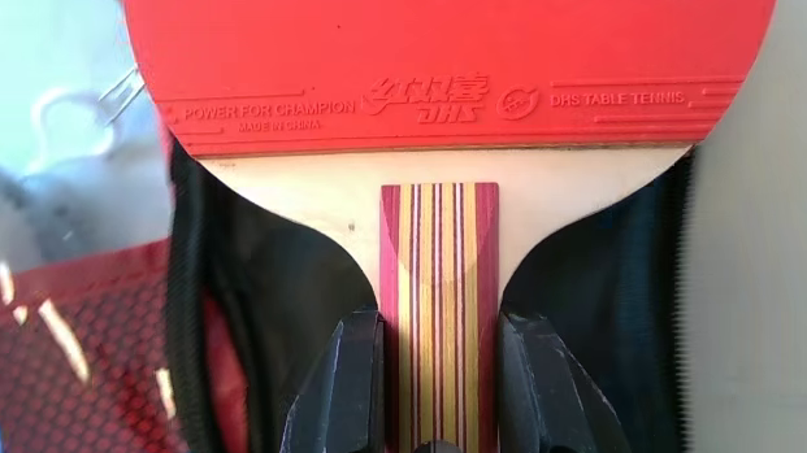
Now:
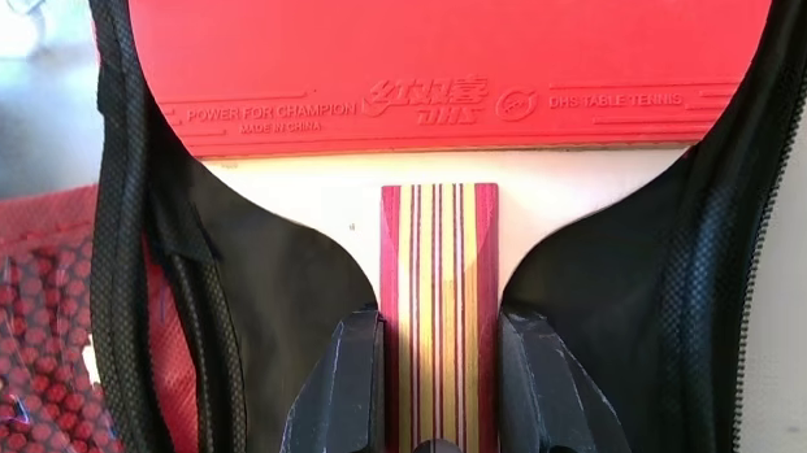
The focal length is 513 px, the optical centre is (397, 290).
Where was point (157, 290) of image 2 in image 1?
[214, 319]
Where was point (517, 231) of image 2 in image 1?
moved
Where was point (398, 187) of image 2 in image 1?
moved
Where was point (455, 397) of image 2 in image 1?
moved
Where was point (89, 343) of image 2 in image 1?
[162, 362]
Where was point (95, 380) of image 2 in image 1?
[167, 392]
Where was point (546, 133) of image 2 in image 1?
moved
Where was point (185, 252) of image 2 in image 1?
[235, 289]
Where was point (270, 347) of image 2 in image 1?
[306, 359]
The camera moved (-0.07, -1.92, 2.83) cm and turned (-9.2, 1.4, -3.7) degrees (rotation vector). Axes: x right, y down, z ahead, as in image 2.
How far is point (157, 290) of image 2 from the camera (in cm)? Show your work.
Same point in image 1: (214, 319)
Lens distortion: small
With the camera's turn undone = (214, 319) rotated by (9.2, -1.4, 3.7) degrees = (200, 224)
Parallax in y = 224 - 290 = -66 px
Pixels from centre = 224 - 290 = -66 px
Depth = (focal length · move down - pixels from centre · move ahead) / parallax = (513 · (-1.92) - (-66) · 2.83) / (-66) = (-984.96 - (-186.78)) / (-66) = -798.18 / (-66) = 12.1 cm
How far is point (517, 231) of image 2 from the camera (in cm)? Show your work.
Same point in image 1: it moved, so can't triangulate
Estimated depth ≈ 10.9 cm
